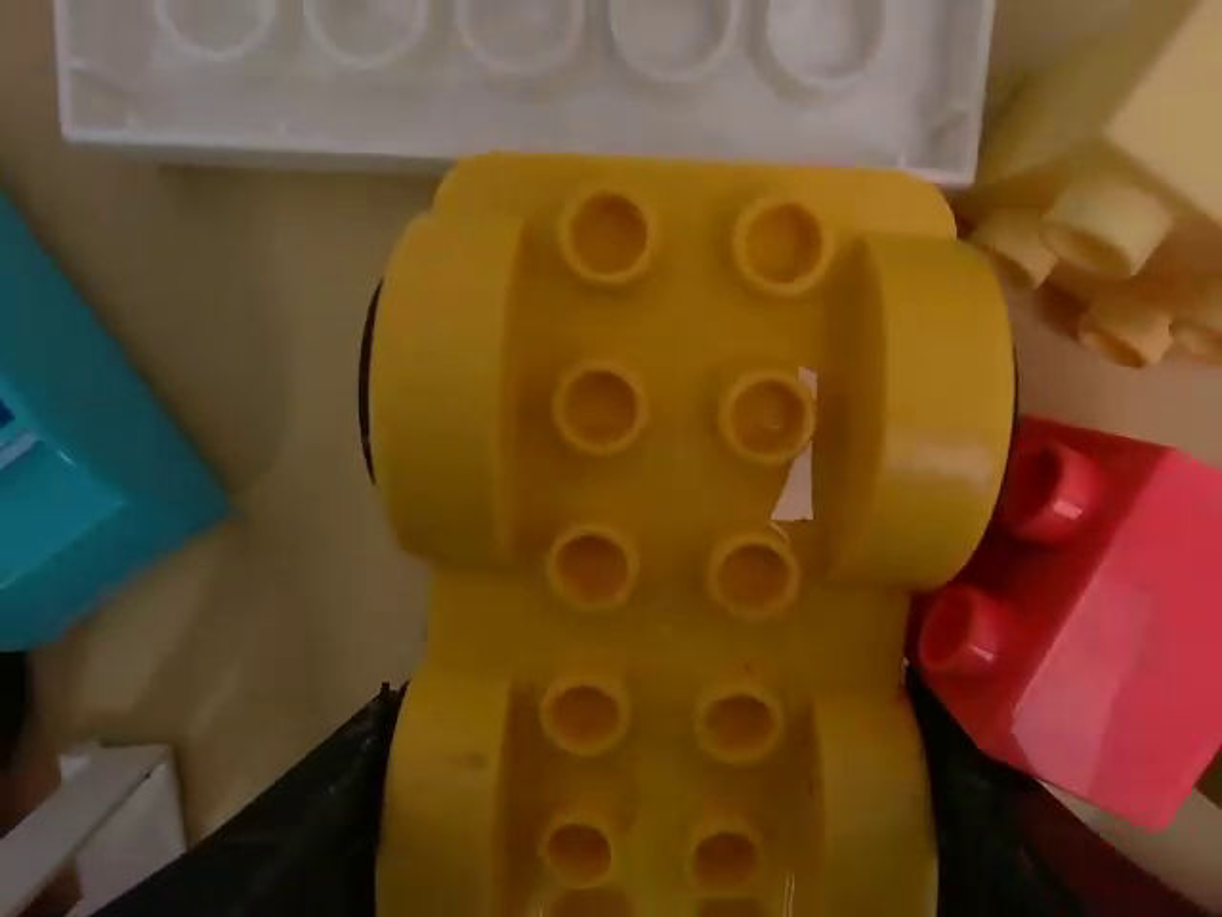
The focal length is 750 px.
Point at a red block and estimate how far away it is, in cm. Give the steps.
Pixel: (1098, 652)
Endpoints: (1023, 770), (1172, 449)
Apparent size = sqrt((1172 - 1023)**2 + (770 - 449)**2) = 354 px
True size ~ 3.4 cm
Depth = focal length * true size / apparent size = 750 * 3.4 / 354 = 7.2 cm
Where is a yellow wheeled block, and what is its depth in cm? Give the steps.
Pixel: (678, 480)
Endpoints: (396, 535), (982, 535)
Apparent size = 982 - 396 = 586 px
True size ~ 5.3 cm
Depth = focal length * true size / apparent size = 750 * 5.3 / 586 = 6.8 cm
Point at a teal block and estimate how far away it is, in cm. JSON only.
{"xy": [96, 461], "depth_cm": 7.6}
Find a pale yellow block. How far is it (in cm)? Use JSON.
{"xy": [1127, 134], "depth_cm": 6.4}
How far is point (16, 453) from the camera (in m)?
0.077
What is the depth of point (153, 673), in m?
0.106
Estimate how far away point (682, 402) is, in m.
0.070
